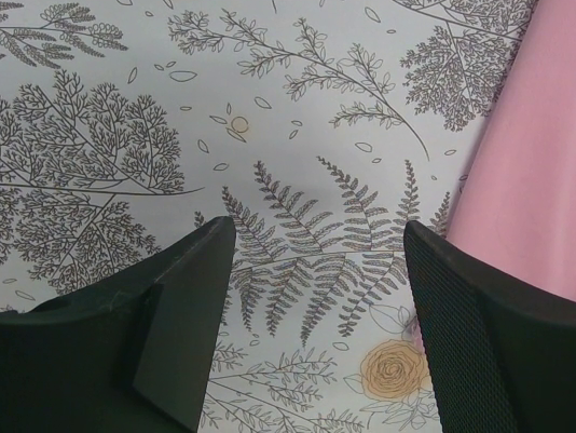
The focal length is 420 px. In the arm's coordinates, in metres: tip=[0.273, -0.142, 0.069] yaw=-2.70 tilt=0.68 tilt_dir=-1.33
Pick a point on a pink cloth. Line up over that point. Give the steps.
Pink cloth: at (566, 205)
Spot straight below the gripper: (298, 190)
Error right in the picture ≈ 0.138 m
Error up in the picture ≈ -0.010 m
Picture right, in the arm's axes = (cos(yaw), sin(yaw)) = (cos(-2.70), sin(-2.70)) = (-0.904, -0.427)
Picture up, in the arm's axes = (-sin(yaw), cos(yaw)) = (0.427, -0.904)
Move = error right · picture right + error up · picture up = 0.138 · (-0.904, -0.427) + (-0.010) · (0.427, -0.904) = (-0.129, -0.050) m
New position = tip + move = (0.273, -0.142) + (-0.129, -0.050) = (0.144, -0.192) m
Length of the move = √((-0.129)² + (-0.050)²) = 0.138 m
Lined up already (within 0.02 m)? 0.138 ≥ 0.02, so no
